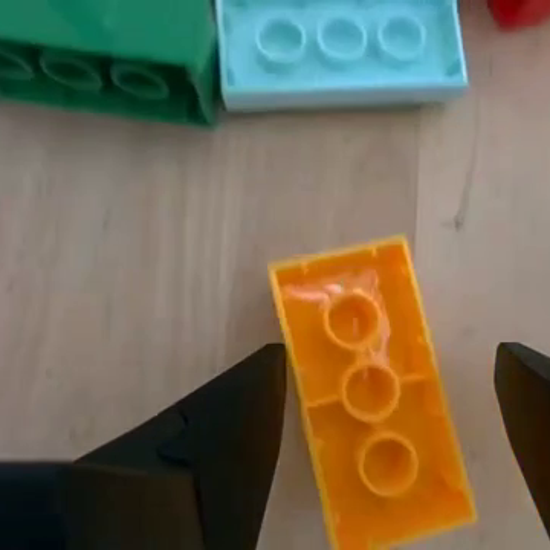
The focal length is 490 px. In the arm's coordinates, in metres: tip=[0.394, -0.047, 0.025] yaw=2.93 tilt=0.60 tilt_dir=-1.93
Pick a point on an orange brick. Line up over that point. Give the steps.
Orange brick: pixel (373, 391)
Going straight down, the gripper lands at: (390, 360)
Gap right in the picture ≈ -0.005 m
Gap up in the picture ≈ -0.006 m
Picture right, in the arm's axes = (cos(yaw), sin(yaw)) = (cos(2.93), sin(2.93)) = (-0.978, 0.210)
Picture up, in the arm's axes = (-sin(yaw), cos(yaw)) = (-0.210, -0.978)
Move = gap right * picture right + gap up * picture up = -0.005 * (-0.978, 0.210) + (-0.006) * (-0.210, -0.978) = (0.006, 0.005) m
Goal = tip + move = (0.394, -0.047) + (0.006, 0.005) = (0.400, -0.042) m
Distance to move = sqrt(0.006^2 + 0.005^2) = 0.008 m
Lined up before moving (within 0.02 m)? 0.008 < 0.02, so yes
